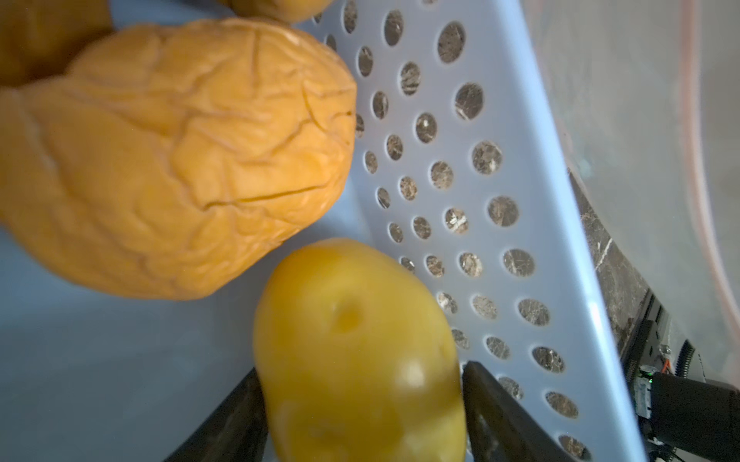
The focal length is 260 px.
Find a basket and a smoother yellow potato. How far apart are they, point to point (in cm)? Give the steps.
Basket: at (116, 371), depth ≈ 7.6 cm
Smoother yellow potato: at (355, 355), depth ≈ 6.7 cm
Offset in the image plane ≈ 7.1 cm
Depth offset = 7.6 - 6.7 = 0.9 cm
Straight-line distance = √(offset in the image plane² + depth offset²) = √(7.1² + 0.9²) = 7.2 cm
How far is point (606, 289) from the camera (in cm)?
28.3
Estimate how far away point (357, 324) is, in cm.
6.9
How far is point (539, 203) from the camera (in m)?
0.065
